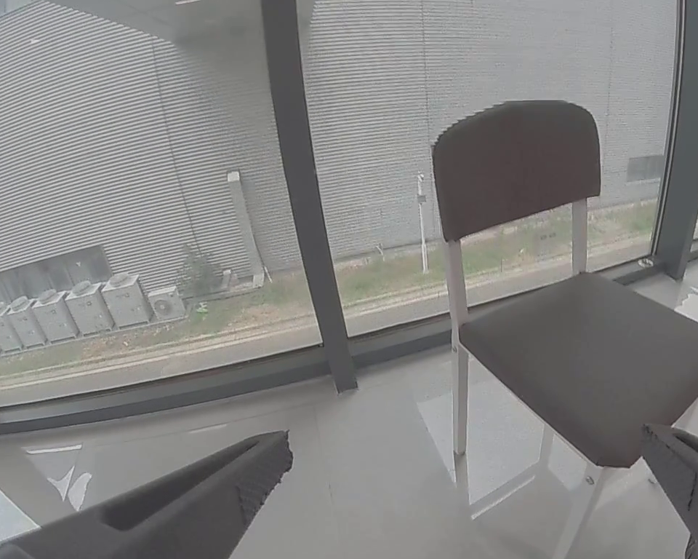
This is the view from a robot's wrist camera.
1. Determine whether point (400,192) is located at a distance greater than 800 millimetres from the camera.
Yes.
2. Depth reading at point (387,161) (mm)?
Approx. 1019 millimetres.
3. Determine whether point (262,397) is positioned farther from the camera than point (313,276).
Yes.
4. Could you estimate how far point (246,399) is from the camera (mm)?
Approx. 1171 millimetres.
